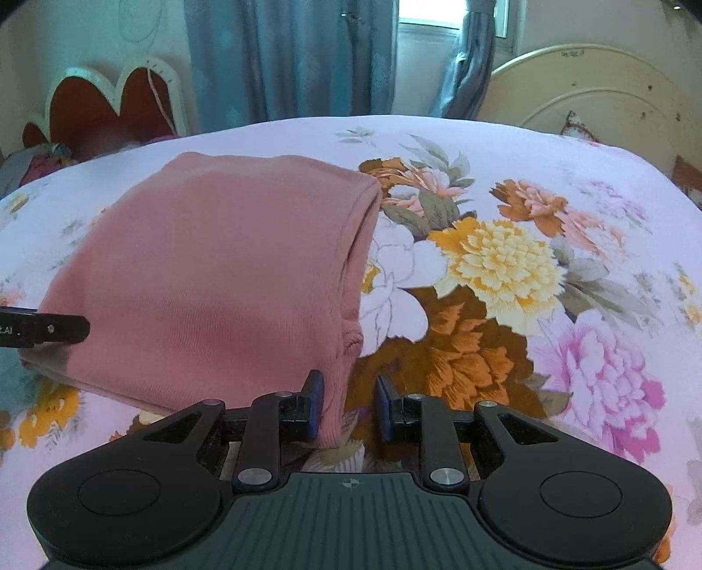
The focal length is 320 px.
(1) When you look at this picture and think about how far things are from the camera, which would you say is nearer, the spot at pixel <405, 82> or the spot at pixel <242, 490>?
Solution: spot at pixel <242, 490>
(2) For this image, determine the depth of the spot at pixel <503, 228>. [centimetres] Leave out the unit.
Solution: 27
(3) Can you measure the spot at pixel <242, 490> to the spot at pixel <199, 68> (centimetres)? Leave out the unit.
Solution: 148
